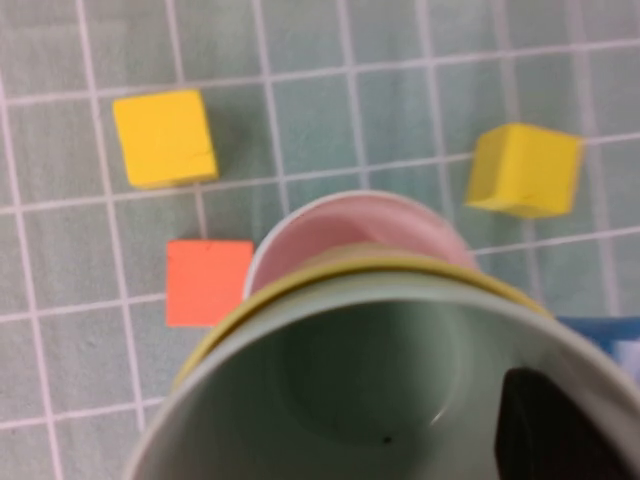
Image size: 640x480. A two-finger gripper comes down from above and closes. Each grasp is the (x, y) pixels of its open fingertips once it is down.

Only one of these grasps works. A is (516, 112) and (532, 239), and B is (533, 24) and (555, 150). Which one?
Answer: A

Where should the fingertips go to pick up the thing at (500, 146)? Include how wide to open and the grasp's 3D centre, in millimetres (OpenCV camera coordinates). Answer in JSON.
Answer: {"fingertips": [[508, 252], [511, 101]], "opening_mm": 76, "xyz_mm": [98, -36, 302]}

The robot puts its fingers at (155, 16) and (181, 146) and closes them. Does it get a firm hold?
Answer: No

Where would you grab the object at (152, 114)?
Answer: [[104, 159], [235, 138]]

